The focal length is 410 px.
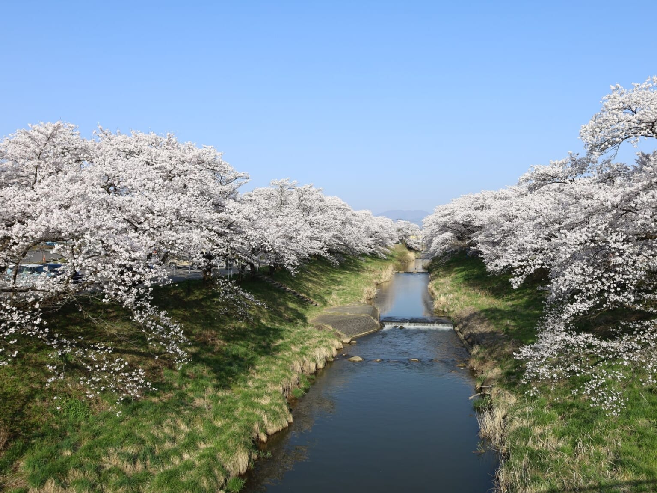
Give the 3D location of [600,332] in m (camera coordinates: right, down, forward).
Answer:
(14.40, 4.54, 20.99)

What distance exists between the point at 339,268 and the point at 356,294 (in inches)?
550

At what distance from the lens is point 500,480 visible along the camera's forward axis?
14.8 metres

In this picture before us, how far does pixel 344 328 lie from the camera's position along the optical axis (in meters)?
35.6

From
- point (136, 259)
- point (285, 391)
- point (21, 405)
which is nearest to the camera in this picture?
point (21, 405)

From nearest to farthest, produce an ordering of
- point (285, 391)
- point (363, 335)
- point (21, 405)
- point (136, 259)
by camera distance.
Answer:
point (21, 405)
point (136, 259)
point (285, 391)
point (363, 335)

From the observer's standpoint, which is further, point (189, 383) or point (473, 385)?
point (473, 385)

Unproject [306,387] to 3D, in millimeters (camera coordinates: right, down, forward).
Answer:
(-1276, 8509, 24693)

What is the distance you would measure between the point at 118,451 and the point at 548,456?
1543 cm

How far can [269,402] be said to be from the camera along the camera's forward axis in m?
20.9

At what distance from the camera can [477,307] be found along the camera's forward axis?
3791 centimetres

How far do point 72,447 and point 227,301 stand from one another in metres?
16.2

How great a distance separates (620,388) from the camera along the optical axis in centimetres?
1569

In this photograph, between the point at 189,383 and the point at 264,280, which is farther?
the point at 264,280

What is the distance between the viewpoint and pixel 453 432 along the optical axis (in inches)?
753

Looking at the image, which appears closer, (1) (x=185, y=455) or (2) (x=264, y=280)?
(1) (x=185, y=455)

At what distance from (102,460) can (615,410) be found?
18426 millimetres

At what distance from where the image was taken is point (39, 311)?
672 inches

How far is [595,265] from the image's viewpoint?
52.1 ft

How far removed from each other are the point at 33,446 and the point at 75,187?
9750 mm

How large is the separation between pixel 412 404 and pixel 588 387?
9.10 metres

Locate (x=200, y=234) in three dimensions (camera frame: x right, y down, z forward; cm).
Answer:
(-646, -59, 2103)

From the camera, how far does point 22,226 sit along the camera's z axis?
1569 centimetres
